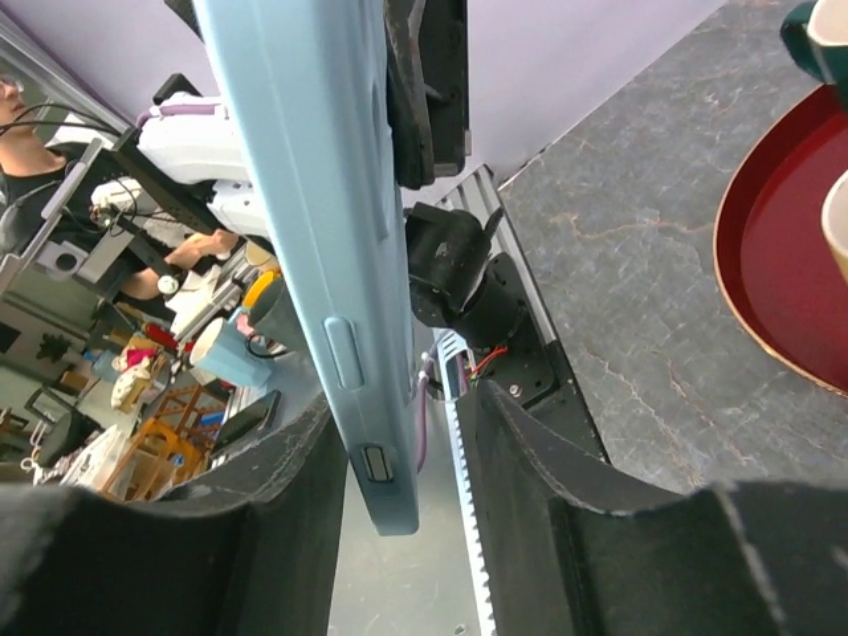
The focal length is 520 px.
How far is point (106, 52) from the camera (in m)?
0.587
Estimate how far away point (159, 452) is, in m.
2.756
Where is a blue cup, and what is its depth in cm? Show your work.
Location: (219, 351)
Edges: (210, 323), (243, 385)
Span in pixels = √((243 − 210)² + (385 − 323)²) = 70 px
True span ≈ 11.1 cm
Depth = focal length × true span / span in pixels = 520 × 11.1 / 70 = 82.5 cm
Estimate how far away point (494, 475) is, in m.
0.107
